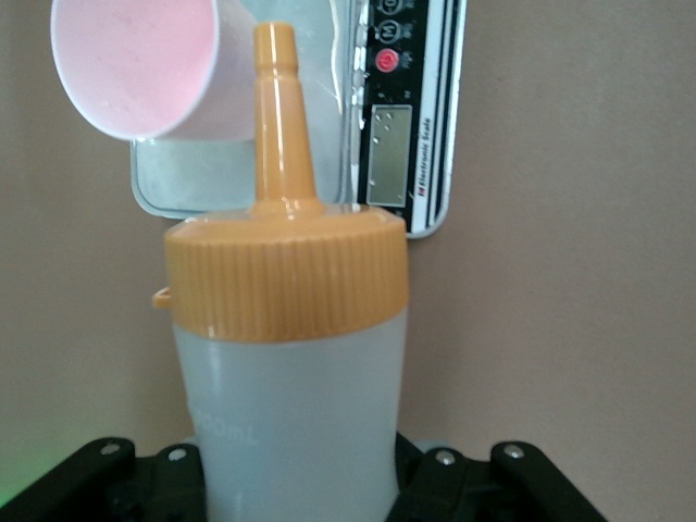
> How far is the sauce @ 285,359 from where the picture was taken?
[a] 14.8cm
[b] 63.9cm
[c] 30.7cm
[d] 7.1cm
[d]
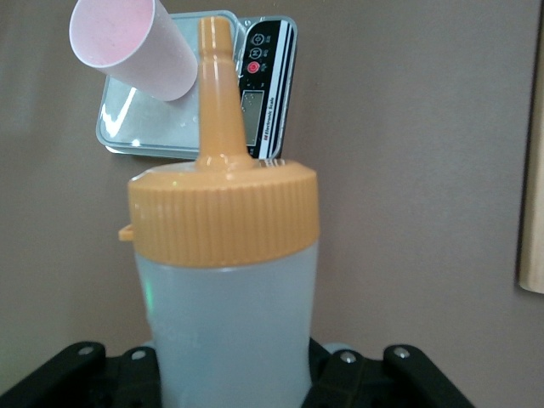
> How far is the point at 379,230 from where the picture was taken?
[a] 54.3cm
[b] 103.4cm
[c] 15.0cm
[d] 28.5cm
[d]
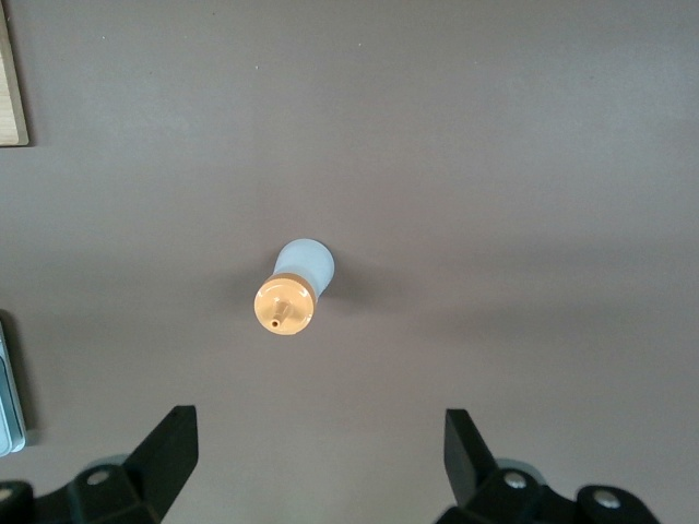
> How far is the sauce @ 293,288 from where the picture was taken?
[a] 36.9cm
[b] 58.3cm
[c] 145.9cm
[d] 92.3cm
[a]
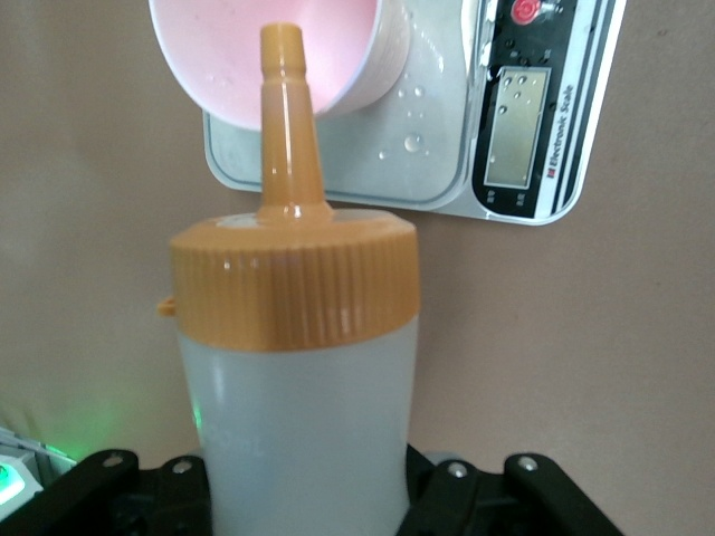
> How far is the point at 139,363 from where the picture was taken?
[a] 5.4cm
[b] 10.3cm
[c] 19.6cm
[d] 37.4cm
[d]
